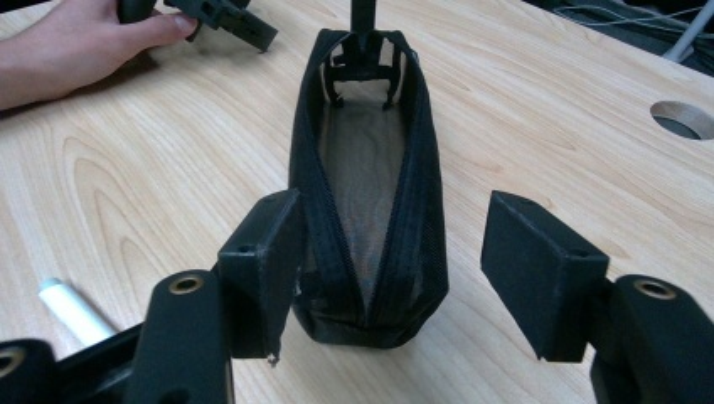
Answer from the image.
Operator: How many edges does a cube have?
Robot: A cube has 12 edges.
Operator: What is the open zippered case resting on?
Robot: It is resting on a light wood-grain tabletop.
Operator: Work out how far the open black pouch seen at (x=366, y=169) is from the camera's viewpoint.
Robot: roughly 10.2 inches
Operator: For point (x=484, y=280) and point (x=436, y=27), whose distance to the camera is larger?
Robot: point (x=436, y=27)
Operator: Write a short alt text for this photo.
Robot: A robot gripper's two black jaws on either side of an open black pouch on a wooden-looking table.
Operator: How far does point (x=88, y=133) lie from the point of view of this shot?
Robot: roughly 11.0 inches
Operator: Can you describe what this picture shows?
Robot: A dark mesh pouch lies unzipped on a pale wood-grain table between two black gripper jaws, with a white pen-like object at the lower left, a hand near a black device at the upper left, and a round hole in the table at the right.
